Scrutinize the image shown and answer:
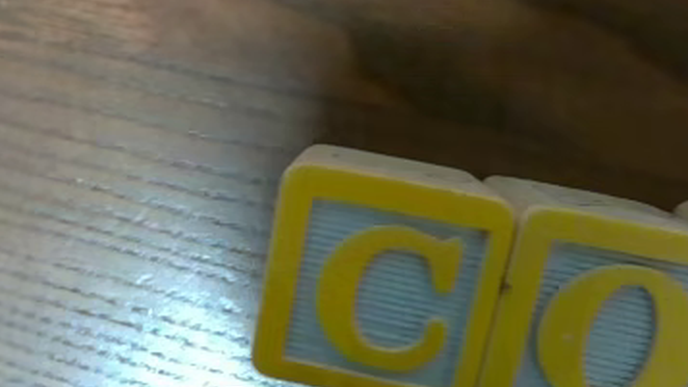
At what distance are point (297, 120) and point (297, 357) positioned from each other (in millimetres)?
43

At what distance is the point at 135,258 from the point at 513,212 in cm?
6.9

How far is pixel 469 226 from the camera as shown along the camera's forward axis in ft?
0.261

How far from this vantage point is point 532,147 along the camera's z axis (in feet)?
0.355

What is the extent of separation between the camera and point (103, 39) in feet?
0.353

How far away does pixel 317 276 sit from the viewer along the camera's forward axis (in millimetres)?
81

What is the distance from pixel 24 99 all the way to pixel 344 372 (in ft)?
0.251

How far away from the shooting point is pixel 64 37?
0.108 meters

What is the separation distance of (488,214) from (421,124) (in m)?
0.032

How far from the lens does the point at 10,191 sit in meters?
0.112

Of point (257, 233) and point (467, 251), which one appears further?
point (257, 233)

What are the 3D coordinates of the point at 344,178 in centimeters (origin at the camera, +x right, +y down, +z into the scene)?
(0.0, -0.2, 7.9)

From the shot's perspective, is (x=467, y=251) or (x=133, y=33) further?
(x=133, y=33)

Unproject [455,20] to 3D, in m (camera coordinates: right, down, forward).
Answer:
(0.018, -0.028, 0.106)

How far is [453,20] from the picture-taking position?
10.6 cm

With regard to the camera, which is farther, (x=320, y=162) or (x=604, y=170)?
(x=604, y=170)

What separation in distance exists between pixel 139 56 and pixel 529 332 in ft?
0.253

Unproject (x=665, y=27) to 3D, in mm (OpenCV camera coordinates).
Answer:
(50, -26, 105)

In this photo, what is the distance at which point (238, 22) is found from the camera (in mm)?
107

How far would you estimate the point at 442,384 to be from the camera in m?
0.082

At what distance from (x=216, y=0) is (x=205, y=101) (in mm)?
17
